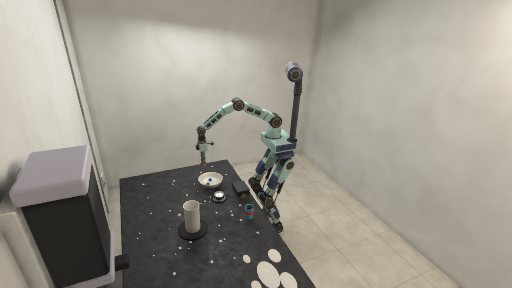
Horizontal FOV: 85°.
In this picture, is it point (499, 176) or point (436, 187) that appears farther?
point (436, 187)

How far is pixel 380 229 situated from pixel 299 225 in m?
0.84

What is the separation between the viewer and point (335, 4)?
3139mm

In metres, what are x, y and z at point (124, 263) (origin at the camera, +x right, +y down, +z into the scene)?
(-0.557, 0.506, 1.182)

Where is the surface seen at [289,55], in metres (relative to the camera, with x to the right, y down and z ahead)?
(0.418, -1.106, 3.490)

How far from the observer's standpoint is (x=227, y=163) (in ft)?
8.32

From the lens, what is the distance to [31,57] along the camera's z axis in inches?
52.70

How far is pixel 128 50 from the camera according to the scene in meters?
2.74

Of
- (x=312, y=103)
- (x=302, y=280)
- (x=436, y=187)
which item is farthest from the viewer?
(x=312, y=103)

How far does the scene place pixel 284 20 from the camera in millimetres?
3266

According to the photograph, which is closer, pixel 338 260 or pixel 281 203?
pixel 338 260

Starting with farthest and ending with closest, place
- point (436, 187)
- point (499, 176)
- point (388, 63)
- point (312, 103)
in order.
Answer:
point (312, 103), point (388, 63), point (436, 187), point (499, 176)

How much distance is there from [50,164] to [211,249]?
100.9 centimetres

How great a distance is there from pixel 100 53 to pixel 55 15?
64.2 centimetres

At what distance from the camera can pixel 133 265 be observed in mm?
1535

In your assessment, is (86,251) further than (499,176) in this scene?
No

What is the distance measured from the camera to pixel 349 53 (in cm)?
305.9

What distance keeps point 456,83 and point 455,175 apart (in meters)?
0.72

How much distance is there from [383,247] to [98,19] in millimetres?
3393

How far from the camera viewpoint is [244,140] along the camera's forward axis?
3.76 meters

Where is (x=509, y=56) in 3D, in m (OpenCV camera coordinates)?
(1.628, -0.562, 1.794)

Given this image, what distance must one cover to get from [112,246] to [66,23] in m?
2.15

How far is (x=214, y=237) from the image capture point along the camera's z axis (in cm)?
174.0
